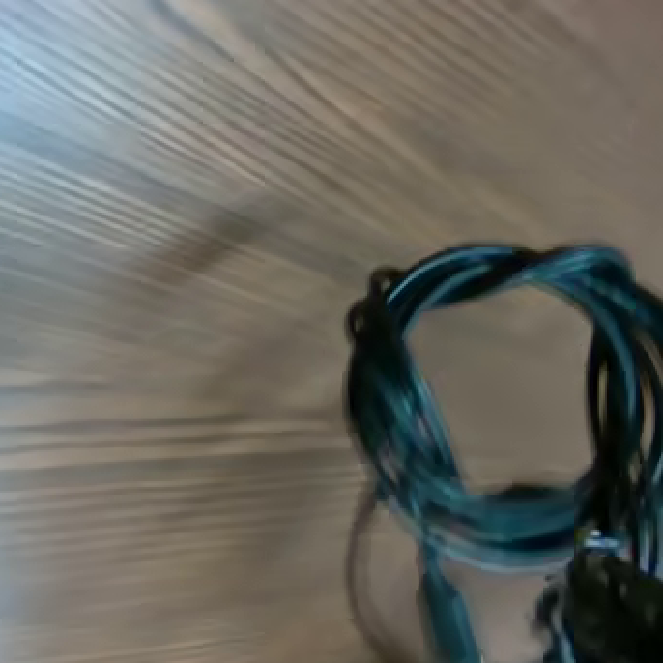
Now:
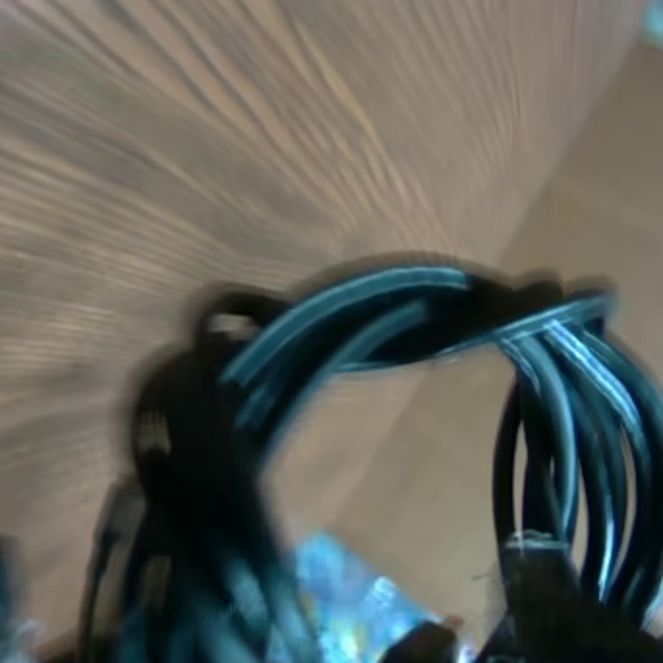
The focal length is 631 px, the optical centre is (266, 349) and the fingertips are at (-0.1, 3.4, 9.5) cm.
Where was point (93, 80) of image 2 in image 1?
[324, 223]
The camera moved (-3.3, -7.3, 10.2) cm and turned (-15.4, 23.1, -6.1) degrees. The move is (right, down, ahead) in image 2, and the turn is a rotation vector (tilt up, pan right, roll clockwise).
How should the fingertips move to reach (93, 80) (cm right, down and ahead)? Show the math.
Same point in image 1: (324, 223)
Lens distortion: small
Corrected for the turn = (324, 223) rotated by (15.4, -23.1, 6.1) degrees = (80, 13)
Disparity in y = 13 − 80 = -67 px
Pixels from centre = 13 − 349 = -336 px
Depth = (focal length × move down − pixels from centre × move ahead) / disparity = (631 × (-7.3) − (-336) × 10.2) / (-67) = (-4606.3 − (-3427.2)) / (-67) = -1179.1 / (-67) = 17.6 cm
Right of the camera = (x − centre x) × depth / focal length = (93 − 266) × 17.6 / 631 = -4.8 cm
Down from the camera = (y − centre y) × depth / focal length = (80 − 349) × 17.6 / 631 = -7.5 cm
From the fingertips = (right, down, depth) − fingertips = (-4.8, -7.5, 17.6) − (-0.1, 3.4, 9.5) = (-4.7, -10.9, 8.1) cm
Is that point where the fingertips would close? no
